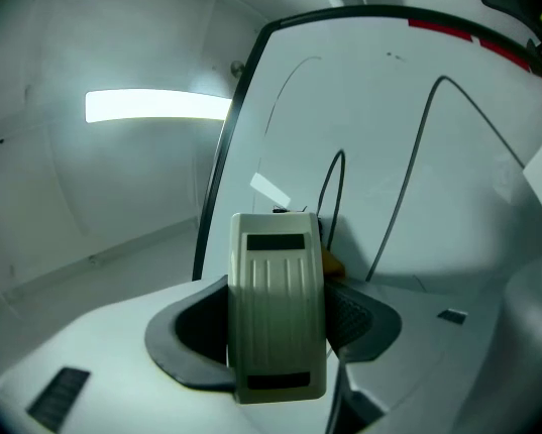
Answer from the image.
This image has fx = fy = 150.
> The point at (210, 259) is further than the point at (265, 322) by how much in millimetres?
About 104mm.
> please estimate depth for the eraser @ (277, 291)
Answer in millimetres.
About 94mm.
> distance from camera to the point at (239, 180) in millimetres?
About 148mm.
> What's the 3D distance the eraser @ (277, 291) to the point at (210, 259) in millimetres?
About 129mm.
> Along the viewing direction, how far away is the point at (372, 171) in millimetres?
About 79mm.
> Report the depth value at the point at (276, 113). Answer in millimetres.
About 116mm.
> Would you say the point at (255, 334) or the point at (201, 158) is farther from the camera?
The point at (201, 158).
